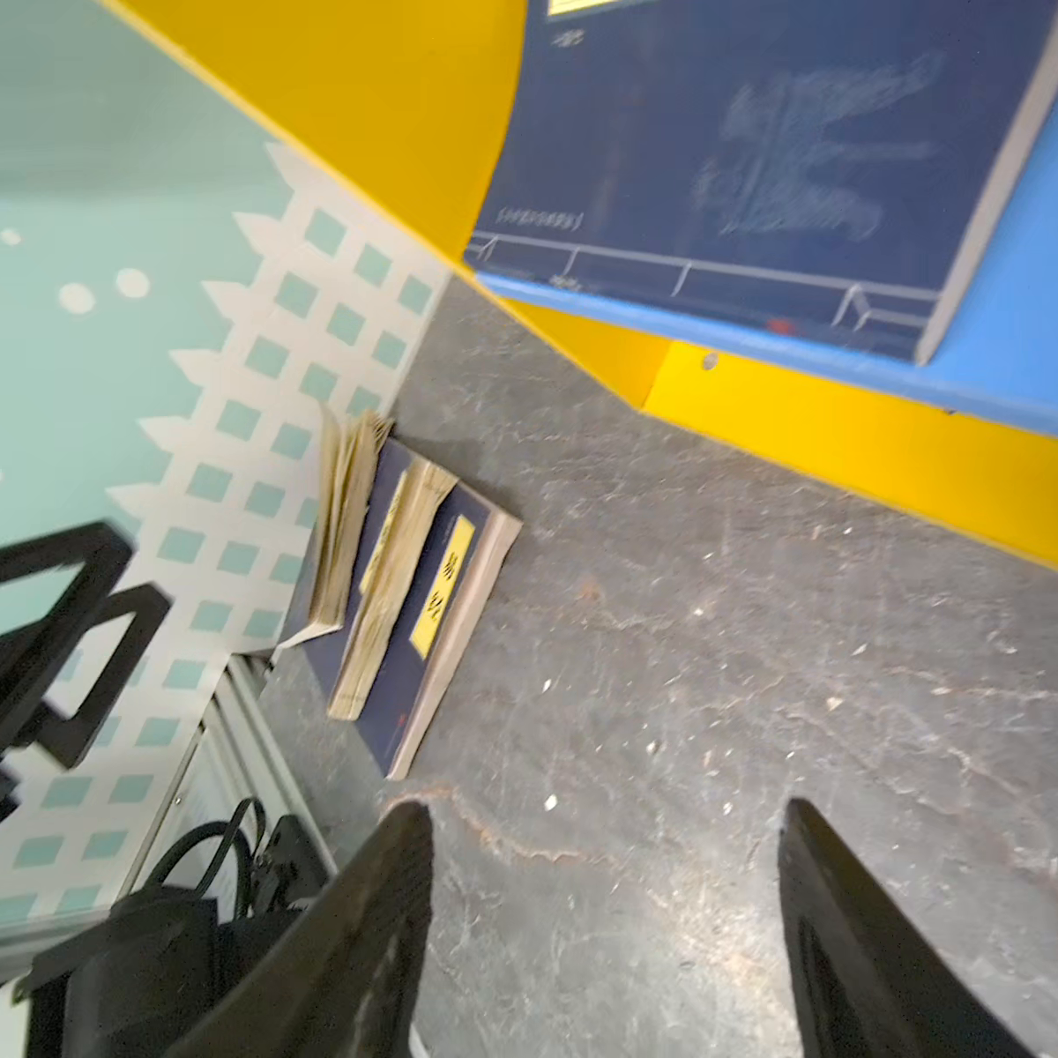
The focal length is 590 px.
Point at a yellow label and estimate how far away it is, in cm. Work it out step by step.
Location: (428, 622)
Edges: (417, 650), (469, 520)
Apparent size = sqrt((469 - 417)^2 + (650 - 520)^2) = 140 px
Actual size ≈ 9.3 cm
Distance from the camera = focal length * actual size / apparent size = 590 * 9.3 / 140 = 39.2 cm
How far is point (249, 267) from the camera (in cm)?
51.7
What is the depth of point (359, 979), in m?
0.070
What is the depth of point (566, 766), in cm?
33.2
